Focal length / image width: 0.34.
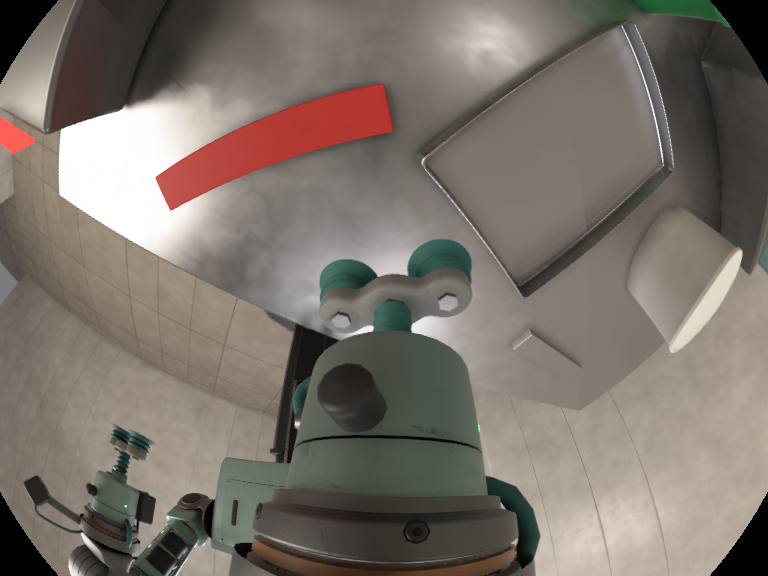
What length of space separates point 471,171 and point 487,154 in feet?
0.090

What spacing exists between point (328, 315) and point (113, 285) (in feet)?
7.794

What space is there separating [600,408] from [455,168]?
1.524m

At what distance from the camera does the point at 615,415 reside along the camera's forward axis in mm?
873

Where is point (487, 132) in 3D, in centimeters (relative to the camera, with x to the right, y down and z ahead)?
(11.1, -16.6, 23.1)

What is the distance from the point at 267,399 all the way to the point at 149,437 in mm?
1340

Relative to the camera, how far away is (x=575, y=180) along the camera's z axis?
263mm

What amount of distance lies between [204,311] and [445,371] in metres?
1.884

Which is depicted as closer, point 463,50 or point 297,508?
point 297,508

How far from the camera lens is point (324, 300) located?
0.115m

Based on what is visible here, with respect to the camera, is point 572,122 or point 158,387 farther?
point 158,387

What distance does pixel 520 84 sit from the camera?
0.174 m

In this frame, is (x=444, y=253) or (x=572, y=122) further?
(x=572, y=122)

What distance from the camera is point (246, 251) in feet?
1.006

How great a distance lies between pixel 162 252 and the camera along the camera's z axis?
28.9cm

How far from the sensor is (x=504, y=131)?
9.03 inches

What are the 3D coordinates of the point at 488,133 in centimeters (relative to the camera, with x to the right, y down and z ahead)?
(11.2, -16.6, 23.2)

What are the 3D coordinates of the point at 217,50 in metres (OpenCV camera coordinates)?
(-0.170, -0.243, 0.148)

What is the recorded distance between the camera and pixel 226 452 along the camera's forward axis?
1.885 meters

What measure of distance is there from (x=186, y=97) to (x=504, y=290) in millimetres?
501

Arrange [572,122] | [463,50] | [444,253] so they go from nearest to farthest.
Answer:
[444,253] < [463,50] < [572,122]

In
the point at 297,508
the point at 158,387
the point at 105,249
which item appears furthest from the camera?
the point at 158,387

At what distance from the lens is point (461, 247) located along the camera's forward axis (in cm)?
12.0
